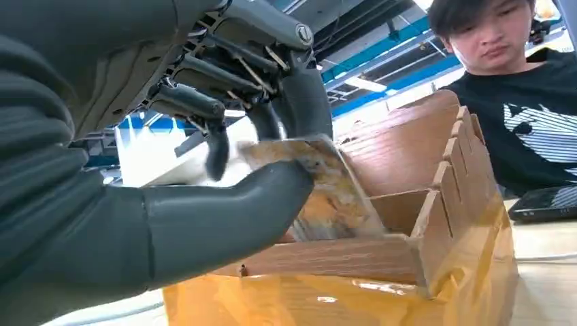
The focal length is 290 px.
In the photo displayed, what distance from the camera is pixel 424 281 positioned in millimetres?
112

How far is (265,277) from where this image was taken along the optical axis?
16.7 cm

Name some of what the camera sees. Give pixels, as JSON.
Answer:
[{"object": "card", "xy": [333, 184]}]

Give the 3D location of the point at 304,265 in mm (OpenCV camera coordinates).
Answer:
(4, 50, 150)

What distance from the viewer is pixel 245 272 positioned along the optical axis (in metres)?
0.179

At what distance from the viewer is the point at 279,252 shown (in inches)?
6.23

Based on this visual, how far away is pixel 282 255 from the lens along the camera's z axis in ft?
0.518

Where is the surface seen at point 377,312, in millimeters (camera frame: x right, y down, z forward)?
(35, 63, 127)

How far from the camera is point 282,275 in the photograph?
0.159 metres

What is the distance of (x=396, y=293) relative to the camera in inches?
4.71

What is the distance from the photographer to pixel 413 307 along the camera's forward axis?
0.382 feet
